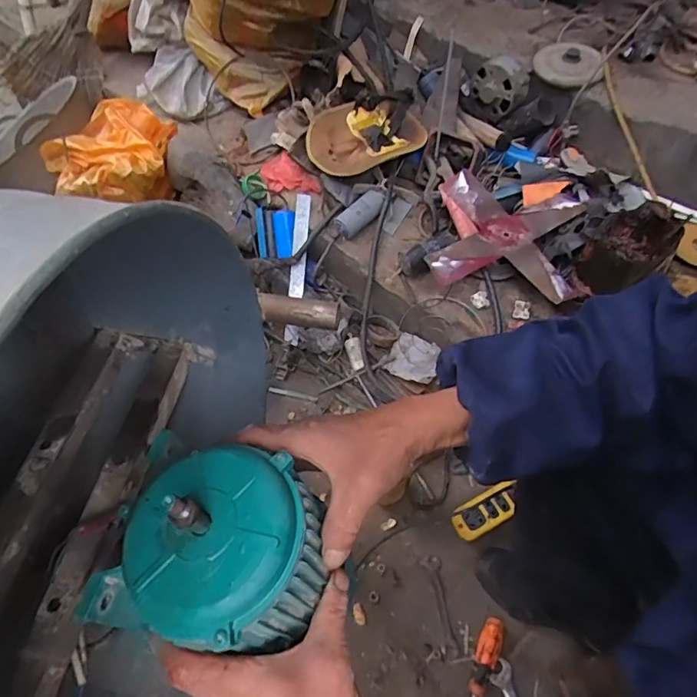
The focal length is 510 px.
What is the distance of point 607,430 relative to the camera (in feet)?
1.252

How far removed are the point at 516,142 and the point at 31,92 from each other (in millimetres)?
1438

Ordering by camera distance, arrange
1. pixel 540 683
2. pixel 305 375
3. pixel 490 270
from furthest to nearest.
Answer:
pixel 305 375, pixel 490 270, pixel 540 683

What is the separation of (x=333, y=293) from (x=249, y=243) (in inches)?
9.09

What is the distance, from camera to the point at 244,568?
1.004 feet

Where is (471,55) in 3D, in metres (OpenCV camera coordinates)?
(0.291, -0.692, 1.214)

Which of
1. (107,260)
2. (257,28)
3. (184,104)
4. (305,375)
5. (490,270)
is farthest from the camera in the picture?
(184,104)

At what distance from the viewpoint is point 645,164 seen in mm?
1007

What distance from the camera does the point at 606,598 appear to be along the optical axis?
0.622m

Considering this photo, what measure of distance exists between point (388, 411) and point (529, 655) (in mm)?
659

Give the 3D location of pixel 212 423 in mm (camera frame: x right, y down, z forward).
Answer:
(-140, 77, 528)

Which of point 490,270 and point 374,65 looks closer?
point 490,270

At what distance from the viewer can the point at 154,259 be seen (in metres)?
0.428

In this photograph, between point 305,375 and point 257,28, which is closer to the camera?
point 305,375

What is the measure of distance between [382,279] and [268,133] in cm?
50.0

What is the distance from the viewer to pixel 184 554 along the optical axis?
314mm

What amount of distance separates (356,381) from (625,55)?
2.764ft

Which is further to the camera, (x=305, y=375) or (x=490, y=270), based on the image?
(x=305, y=375)

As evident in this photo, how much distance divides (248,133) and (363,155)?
1.189 ft

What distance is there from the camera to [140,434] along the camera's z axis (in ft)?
1.422

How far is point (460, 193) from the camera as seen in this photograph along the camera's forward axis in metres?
0.996

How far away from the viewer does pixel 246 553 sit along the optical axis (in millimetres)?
310

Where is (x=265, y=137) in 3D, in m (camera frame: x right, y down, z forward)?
(-0.200, -0.511, 1.245)
